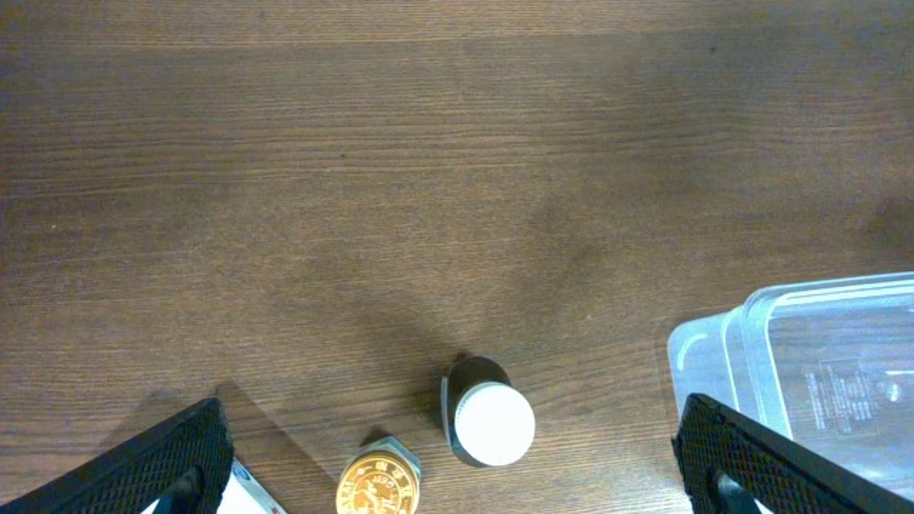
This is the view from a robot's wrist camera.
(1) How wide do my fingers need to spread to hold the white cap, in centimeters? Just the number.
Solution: 3.3
